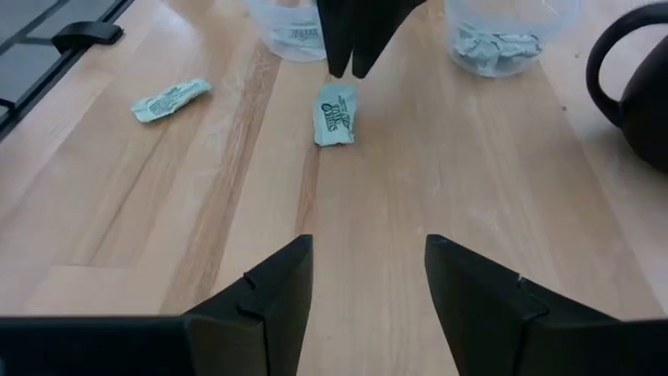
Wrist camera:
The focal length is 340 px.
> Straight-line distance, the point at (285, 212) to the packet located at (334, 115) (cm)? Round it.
9 centimeters
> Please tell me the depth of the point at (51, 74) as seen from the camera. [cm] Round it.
29 centimeters
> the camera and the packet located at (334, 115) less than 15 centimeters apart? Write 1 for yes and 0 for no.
0
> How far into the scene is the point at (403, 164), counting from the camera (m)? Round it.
0.23 meters
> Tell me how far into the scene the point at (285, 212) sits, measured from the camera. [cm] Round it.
21 centimeters
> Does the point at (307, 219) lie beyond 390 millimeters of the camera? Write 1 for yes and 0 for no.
0
